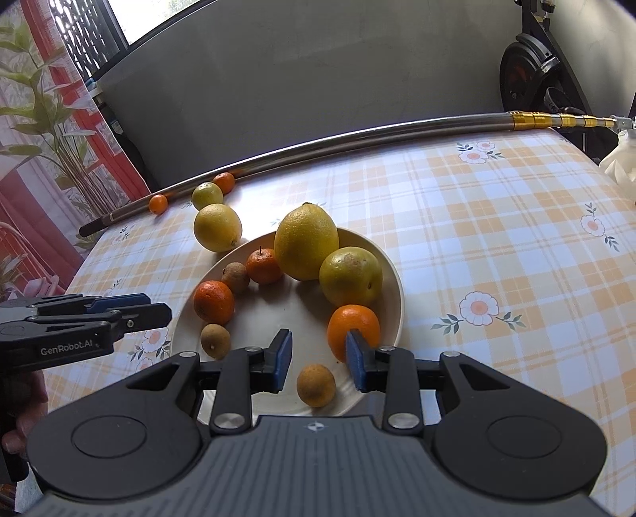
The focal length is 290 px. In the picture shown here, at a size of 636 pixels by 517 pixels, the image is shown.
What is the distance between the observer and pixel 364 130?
404mm

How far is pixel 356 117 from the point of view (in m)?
1.314

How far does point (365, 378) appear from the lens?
0.300 ft

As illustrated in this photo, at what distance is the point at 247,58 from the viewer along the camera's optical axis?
1117mm

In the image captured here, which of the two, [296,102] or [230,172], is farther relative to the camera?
[296,102]

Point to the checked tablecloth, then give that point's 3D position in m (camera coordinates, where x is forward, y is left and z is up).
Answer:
(496, 238), at (0.232, -0.164, 0.022)

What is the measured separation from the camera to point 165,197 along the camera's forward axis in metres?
0.511

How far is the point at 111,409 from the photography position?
51 mm

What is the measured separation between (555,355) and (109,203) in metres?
1.167

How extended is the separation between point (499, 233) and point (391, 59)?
1.226m

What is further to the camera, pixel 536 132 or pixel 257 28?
pixel 257 28

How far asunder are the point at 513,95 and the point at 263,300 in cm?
127.4

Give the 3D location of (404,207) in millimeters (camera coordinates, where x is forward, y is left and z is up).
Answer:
(300, -94, 58)

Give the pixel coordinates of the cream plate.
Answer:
(392, 278)

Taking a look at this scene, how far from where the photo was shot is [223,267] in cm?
28.7

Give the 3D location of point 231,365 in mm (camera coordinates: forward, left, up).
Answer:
(85, 26, -31)

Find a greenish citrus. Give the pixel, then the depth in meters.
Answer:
(350, 276), 0.201 meters

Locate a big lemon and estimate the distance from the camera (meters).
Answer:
(305, 240), 0.230 meters

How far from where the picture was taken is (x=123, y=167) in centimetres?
89.3

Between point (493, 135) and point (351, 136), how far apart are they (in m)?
0.216

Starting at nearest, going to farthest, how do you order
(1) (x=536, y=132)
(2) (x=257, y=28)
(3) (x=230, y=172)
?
(1) (x=536, y=132)
(3) (x=230, y=172)
(2) (x=257, y=28)
